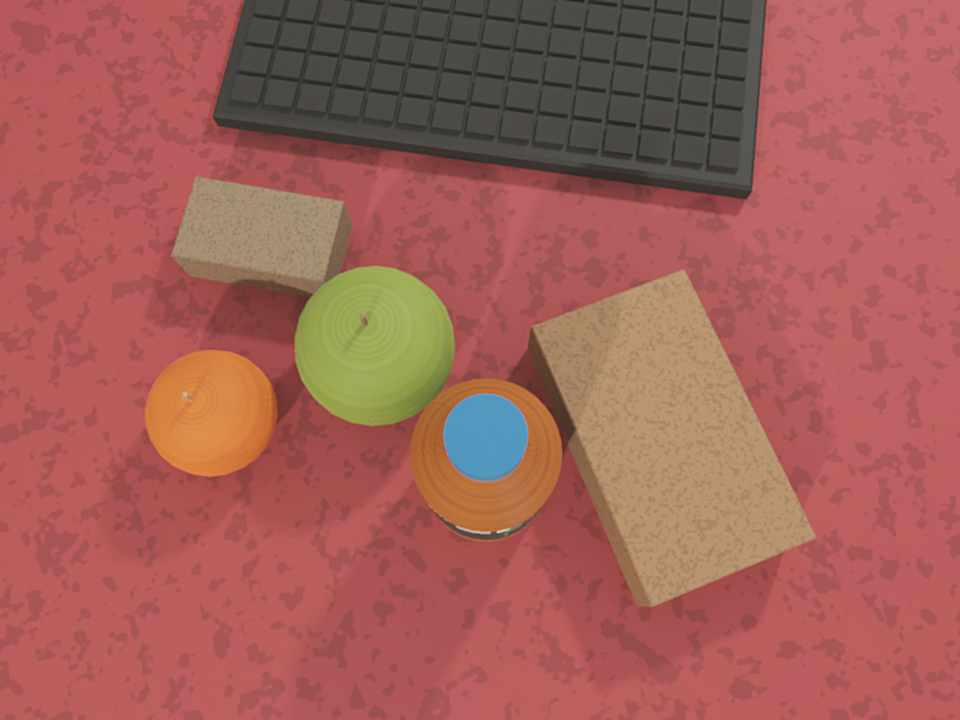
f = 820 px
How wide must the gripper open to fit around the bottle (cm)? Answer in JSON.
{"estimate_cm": 6.0}

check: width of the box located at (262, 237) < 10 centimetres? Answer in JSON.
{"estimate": true}

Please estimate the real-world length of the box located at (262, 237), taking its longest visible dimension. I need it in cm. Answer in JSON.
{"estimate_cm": 8.4}

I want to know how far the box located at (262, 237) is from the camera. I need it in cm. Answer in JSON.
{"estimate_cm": 41.7}

